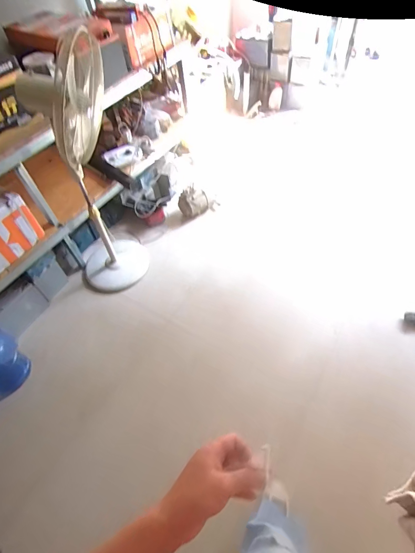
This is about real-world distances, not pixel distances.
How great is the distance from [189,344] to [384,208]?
1.713 m

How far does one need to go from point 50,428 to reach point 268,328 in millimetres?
1179

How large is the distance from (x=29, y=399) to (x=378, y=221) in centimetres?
236.1

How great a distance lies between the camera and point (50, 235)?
5.417 ft

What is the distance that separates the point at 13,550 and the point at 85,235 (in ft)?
4.820

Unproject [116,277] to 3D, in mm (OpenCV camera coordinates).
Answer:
(-527, 8, 1864)

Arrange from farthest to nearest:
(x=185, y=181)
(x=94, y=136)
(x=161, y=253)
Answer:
(x=185, y=181)
(x=161, y=253)
(x=94, y=136)

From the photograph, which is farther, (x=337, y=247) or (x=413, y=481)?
(x=337, y=247)

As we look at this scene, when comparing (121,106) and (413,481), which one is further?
(121,106)

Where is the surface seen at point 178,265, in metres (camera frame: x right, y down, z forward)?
(-0.172, -0.068, 1.938)

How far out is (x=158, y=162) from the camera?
2058 millimetres

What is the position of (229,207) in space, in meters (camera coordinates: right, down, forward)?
(0.148, -0.469, 2.187)

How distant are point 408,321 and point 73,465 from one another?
1725 millimetres

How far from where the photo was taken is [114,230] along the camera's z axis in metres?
1.984

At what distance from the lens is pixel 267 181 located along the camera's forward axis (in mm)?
2653

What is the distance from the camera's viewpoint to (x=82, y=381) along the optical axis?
65.19 inches

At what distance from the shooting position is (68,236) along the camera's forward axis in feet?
5.794

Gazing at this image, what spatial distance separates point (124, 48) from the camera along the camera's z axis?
1.480 metres

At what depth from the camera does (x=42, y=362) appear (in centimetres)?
163.3

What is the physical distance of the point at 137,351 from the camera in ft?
5.781

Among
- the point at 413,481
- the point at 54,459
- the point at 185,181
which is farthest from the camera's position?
the point at 185,181

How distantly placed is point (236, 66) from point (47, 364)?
7.770 ft

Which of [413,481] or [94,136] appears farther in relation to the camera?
[94,136]
